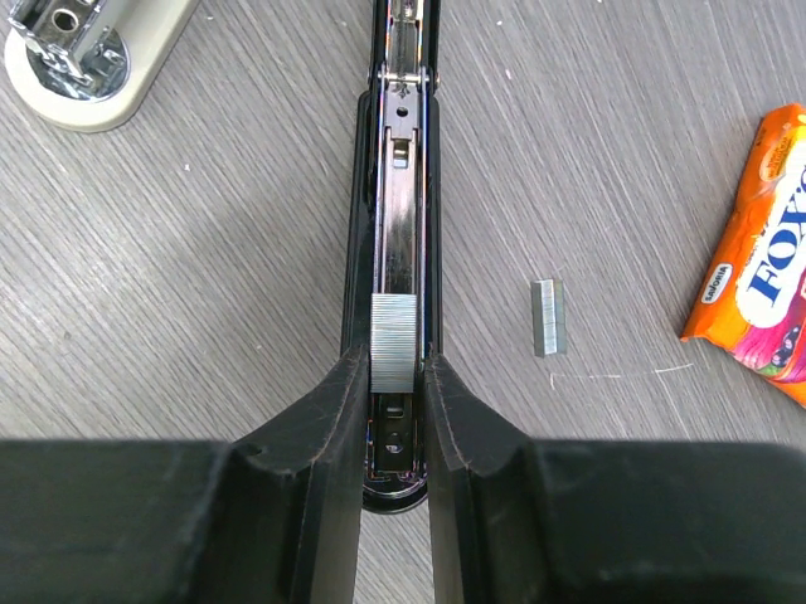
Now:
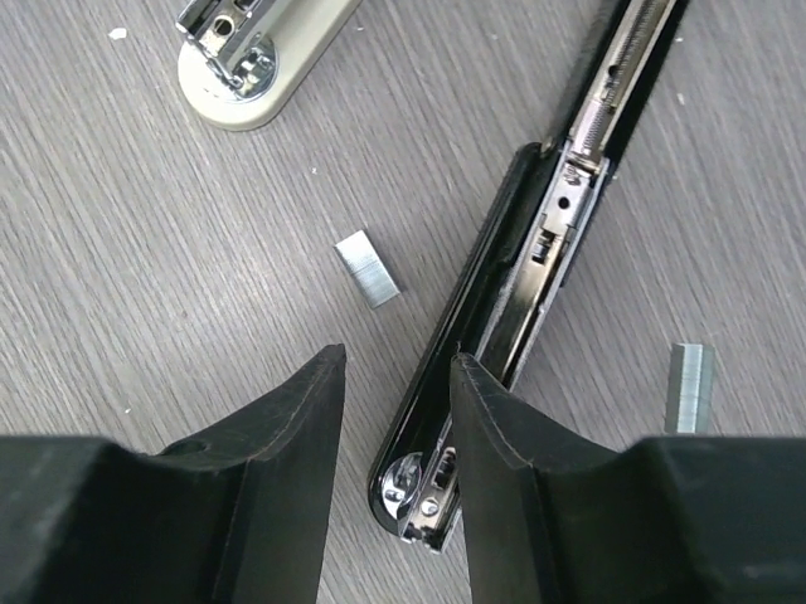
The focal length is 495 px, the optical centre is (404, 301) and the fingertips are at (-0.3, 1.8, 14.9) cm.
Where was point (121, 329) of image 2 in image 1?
out of view
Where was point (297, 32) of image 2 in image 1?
[146, 23]
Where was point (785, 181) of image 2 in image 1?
[592, 139]
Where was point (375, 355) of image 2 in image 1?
[282, 340]
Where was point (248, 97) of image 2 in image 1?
[100, 96]
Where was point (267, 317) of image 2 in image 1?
[164, 322]
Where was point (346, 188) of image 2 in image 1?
[224, 181]
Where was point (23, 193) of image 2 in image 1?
out of view
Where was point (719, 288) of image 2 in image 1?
[558, 231]
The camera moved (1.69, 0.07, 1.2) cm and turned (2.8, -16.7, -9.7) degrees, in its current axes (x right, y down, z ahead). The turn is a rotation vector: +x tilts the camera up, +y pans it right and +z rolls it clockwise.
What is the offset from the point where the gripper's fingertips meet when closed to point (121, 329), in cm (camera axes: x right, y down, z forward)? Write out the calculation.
Same point in image 1: out of view, so can't triangulate
Depth ~ 17.7 cm
Right of the camera = (x - centre x) * depth / focal length = (121 - 404) * 17.7 / 495 = -10.1 cm
Down from the camera = (y - centre y) * depth / focal length = (329 - 301) * 17.7 / 495 = 1.0 cm
From the fingertips = (right, down, depth) - fingertips = (-10.1, 1.0, 17.7) - (-0.3, 1.8, 14.9) = (-9.8, -0.8, 2.8) cm
Between the fingers? no
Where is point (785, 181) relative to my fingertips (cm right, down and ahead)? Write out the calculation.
Same point in image 1: (592, 139)
Lens distortion: small, but the shift is too small to rely on once the turn is undone
Depth ~ 19.0 cm
Right of the camera ~ 14.8 cm
Down from the camera ~ -4.7 cm
From the fingertips = (right, down, depth) - fingertips = (14.8, -4.7, 19.0) - (-0.3, 1.8, 14.9) = (15.1, -6.5, 4.1) cm
Between the fingers? no
